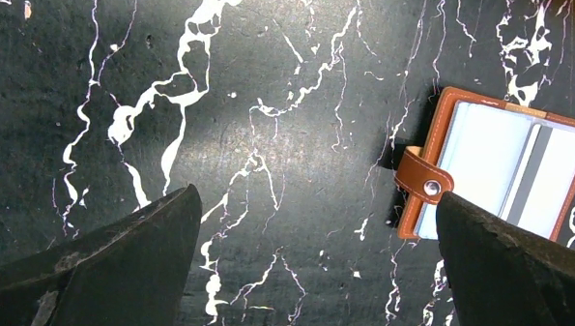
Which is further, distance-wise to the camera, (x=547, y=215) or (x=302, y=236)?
(x=547, y=215)

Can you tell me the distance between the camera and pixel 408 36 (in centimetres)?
24.3

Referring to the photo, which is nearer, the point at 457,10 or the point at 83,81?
the point at 83,81

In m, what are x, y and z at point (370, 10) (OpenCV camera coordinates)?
(0.047, -0.087, 0.232)

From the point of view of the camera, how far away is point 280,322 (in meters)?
0.286

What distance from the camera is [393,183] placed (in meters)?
0.274

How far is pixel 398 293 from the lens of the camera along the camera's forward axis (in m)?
0.307

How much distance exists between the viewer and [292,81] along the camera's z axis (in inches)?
9.18

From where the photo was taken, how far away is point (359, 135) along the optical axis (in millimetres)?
256

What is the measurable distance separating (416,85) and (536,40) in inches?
3.84

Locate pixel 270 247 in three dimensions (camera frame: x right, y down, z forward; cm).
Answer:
(-1.0, 5.2, 26.4)

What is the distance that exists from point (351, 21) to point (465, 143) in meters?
0.108

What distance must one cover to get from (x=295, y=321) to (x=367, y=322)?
0.058m

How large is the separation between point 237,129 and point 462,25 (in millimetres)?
153

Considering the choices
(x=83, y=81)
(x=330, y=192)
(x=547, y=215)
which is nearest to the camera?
(x=83, y=81)

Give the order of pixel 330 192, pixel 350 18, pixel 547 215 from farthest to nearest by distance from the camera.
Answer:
pixel 547 215 → pixel 330 192 → pixel 350 18

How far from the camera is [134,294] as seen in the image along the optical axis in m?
0.104

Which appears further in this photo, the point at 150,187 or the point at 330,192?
the point at 330,192

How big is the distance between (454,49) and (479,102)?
0.122ft

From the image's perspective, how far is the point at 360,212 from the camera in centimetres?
27.4

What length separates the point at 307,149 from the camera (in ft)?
0.818

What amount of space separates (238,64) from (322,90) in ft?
0.165

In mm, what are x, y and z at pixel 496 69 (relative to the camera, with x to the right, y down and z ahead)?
(140, -63, 267)
